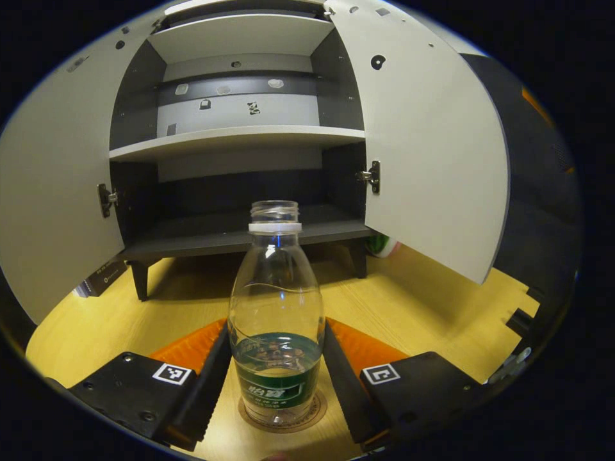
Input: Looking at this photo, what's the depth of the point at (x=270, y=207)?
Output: About 11.5 cm from the camera.
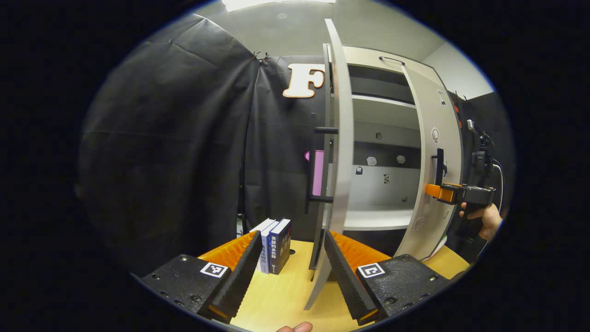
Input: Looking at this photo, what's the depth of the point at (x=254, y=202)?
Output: About 72.6 cm from the camera.
